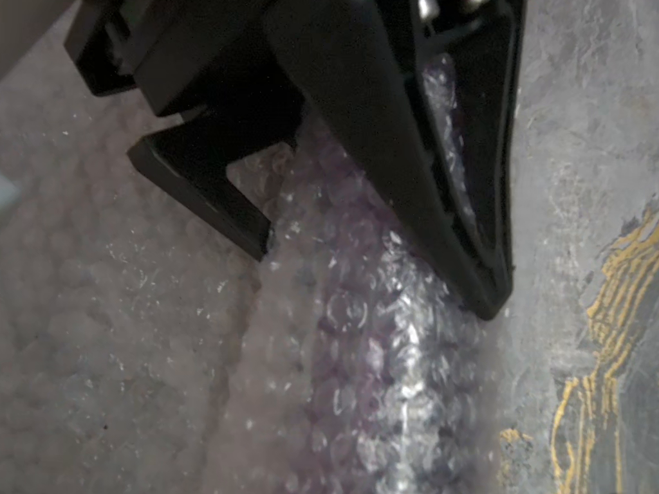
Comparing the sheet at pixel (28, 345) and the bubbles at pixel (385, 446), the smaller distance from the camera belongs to the bubbles.
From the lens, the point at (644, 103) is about sixteen centimetres away.
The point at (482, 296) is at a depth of ten centimetres.
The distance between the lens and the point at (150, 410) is sixteen centimetres.
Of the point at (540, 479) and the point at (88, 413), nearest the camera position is the point at (540, 479).
